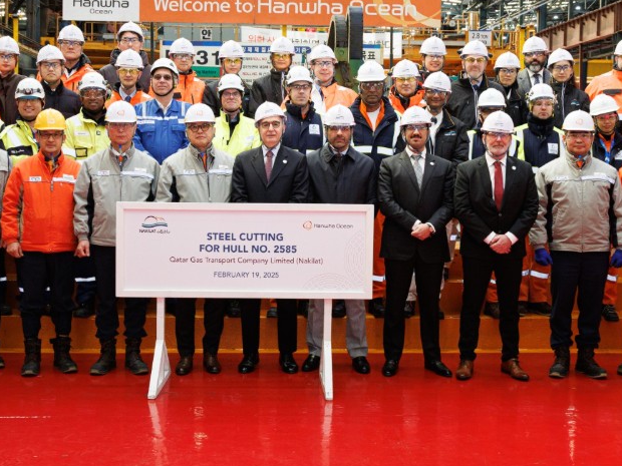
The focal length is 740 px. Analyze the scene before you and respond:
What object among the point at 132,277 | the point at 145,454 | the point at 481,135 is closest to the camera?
the point at 145,454

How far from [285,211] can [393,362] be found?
1.56 m

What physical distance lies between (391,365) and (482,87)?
3.11 meters

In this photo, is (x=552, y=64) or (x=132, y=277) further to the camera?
(x=552, y=64)

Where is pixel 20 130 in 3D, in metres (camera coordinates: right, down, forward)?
(-2.49, -0.88, 6.26)

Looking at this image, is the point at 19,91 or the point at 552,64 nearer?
the point at 19,91

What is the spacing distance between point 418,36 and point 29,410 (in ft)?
42.5

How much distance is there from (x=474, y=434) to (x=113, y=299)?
2883 millimetres

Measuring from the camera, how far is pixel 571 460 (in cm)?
439

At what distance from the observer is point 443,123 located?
6.59m

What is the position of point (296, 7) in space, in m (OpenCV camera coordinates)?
(-0.27, -4.13, 13.32)

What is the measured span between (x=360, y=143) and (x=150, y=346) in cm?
256

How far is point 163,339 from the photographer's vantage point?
5489 millimetres

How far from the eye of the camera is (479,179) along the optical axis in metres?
5.80

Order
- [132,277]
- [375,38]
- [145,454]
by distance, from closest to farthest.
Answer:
[145,454] → [132,277] → [375,38]

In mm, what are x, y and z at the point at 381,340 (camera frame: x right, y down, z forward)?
(627, 949, 6702)

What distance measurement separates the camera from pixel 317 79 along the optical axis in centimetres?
767

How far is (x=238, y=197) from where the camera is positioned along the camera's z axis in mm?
5821

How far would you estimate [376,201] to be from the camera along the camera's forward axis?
607 centimetres

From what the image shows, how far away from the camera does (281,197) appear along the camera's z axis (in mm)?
5865

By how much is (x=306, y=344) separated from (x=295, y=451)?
7.42 feet

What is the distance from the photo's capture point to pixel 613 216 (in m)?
5.86

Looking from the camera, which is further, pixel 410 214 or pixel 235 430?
pixel 410 214
